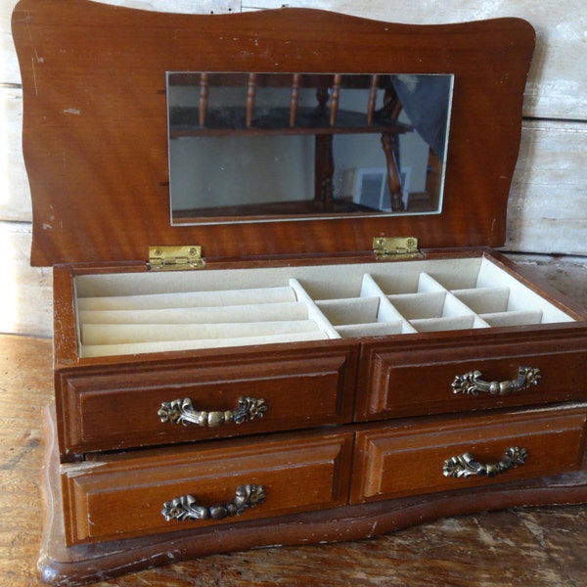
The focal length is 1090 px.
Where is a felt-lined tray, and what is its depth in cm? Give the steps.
Pixel: (298, 304)
Edges: (79, 316), (568, 316)
Apparent span = 568 - 79 = 489 px
True span ≈ 26.5 cm
Distance = focal length × true span / apparent span = 1090 × 26.5 / 489 = 59.1 cm
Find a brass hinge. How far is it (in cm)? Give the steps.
Pixel: (175, 258)
Edges: (149, 258), (201, 257)
Apparent span = √((201 - 149)² + (258 - 257)²) = 52 px
True span ≈ 2.9 cm
Distance = focal length × true span / apparent span = 1090 × 2.9 / 52 = 60.8 cm
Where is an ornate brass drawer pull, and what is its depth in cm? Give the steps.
Pixel: (211, 418)
Edges: (158, 414), (266, 410)
Apparent span = √((266 - 158)² + (414 - 410)²) = 108 px
True span ≈ 4.9 cm
Distance = focal length × true span / apparent span = 1090 × 4.9 / 108 = 49.5 cm
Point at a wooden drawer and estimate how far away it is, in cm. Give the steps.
Pixel: (208, 391)
Edges: (59, 412), (352, 380)
Apparent span = √((352 - 59)² + (412 - 380)²) = 295 px
True span ≈ 13.6 cm
Distance = focal length × true span / apparent span = 1090 × 13.6 / 295 = 50.3 cm
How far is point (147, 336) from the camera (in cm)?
55.5
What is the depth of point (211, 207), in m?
0.608
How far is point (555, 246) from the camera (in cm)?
68.6
